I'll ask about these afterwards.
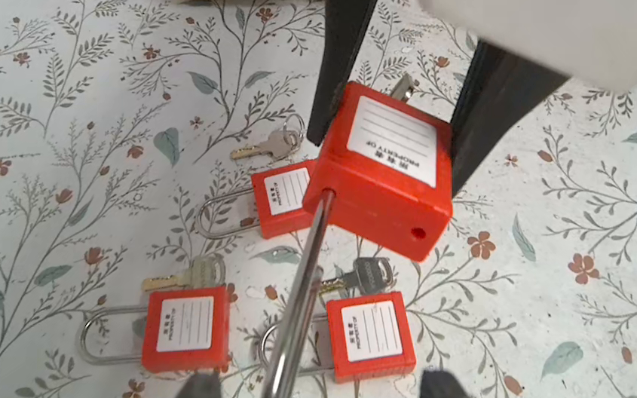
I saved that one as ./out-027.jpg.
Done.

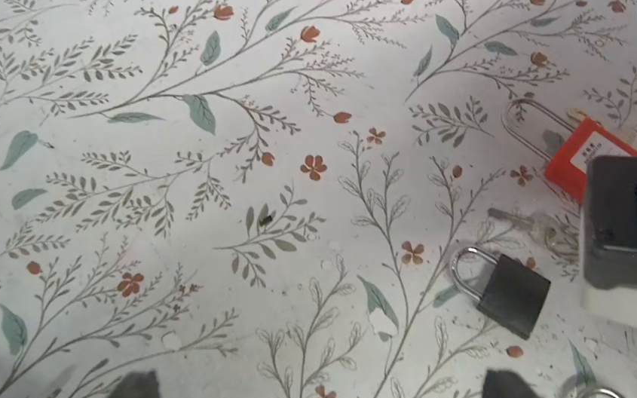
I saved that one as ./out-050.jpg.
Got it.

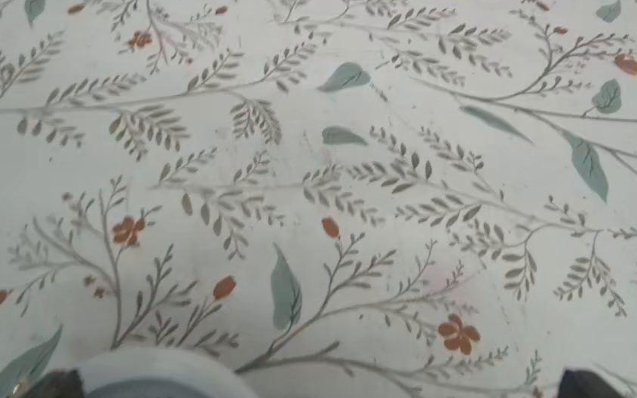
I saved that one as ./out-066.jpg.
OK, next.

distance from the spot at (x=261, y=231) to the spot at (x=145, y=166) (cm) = 6.2
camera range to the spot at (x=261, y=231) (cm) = 22.0
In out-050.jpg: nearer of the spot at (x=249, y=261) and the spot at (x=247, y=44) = spot at (x=249, y=261)
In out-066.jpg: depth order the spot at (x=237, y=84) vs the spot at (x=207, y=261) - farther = spot at (x=237, y=84)
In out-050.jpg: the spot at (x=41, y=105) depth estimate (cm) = 36.6
